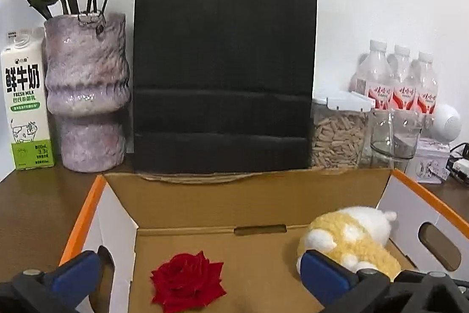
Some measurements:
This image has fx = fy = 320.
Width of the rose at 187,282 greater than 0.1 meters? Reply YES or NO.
NO
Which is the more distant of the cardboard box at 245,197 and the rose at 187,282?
the cardboard box
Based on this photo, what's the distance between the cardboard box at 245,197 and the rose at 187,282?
0.125 meters
